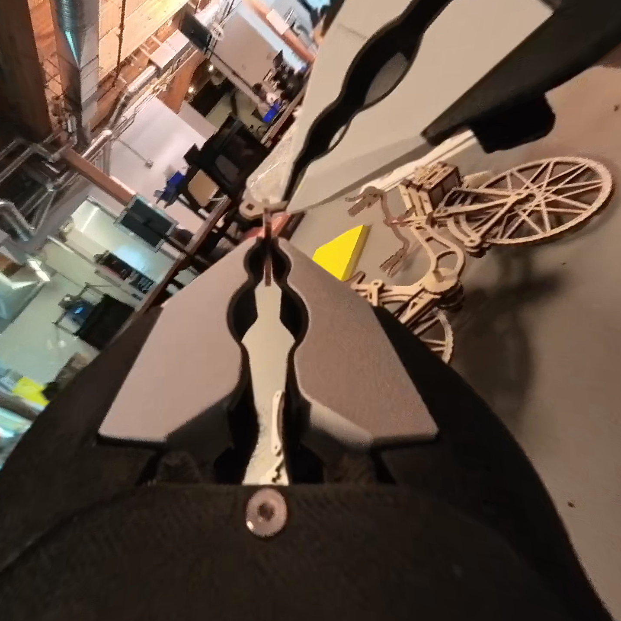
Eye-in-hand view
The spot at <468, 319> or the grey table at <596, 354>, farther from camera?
The spot at <468, 319> is more distant.
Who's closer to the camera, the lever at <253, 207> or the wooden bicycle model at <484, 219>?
The lever is nearer.
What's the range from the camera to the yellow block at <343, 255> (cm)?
About 34.8 cm from the camera.
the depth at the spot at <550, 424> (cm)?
It's about 14.6 cm away.
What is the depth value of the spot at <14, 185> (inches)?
Estimated at 167.6 in.
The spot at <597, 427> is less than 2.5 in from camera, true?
no
